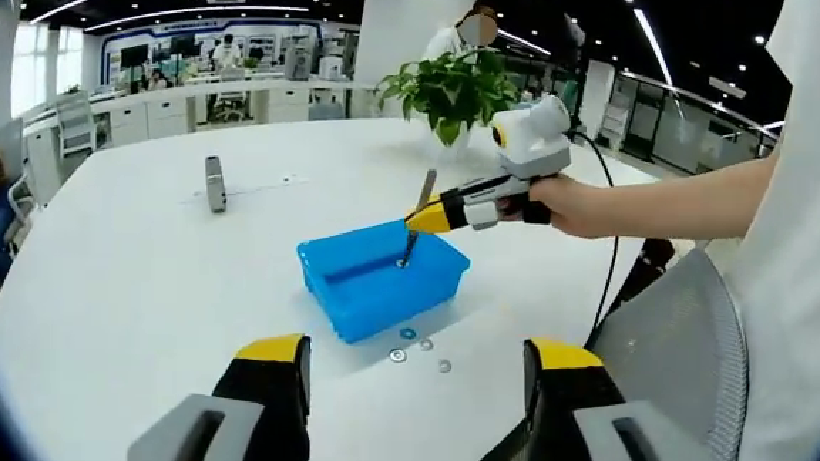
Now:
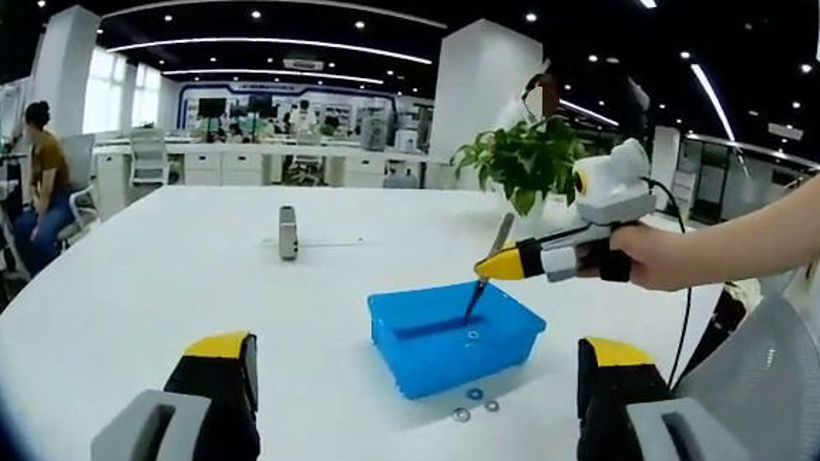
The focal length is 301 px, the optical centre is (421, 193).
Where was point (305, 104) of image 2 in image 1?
[228, 38]
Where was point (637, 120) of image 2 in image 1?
[570, 54]
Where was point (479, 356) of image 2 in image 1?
[407, 297]
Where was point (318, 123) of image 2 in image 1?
[241, 56]
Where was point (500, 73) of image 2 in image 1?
[431, 1]
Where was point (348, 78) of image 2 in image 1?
[272, 8]
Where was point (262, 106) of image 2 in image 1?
[185, 45]
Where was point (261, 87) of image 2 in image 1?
[183, 27]
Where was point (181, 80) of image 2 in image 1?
[103, 33]
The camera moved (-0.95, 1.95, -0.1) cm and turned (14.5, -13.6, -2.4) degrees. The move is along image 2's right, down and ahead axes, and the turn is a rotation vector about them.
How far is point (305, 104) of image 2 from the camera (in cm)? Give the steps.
In image 1: (228, 38)
Lens distortion: too large to triangulate
Depth ~ 481.3 cm
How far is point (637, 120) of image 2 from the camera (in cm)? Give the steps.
In image 1: (570, 54)
Lens distortion: too large to triangulate
Depth ~ 172.9 cm
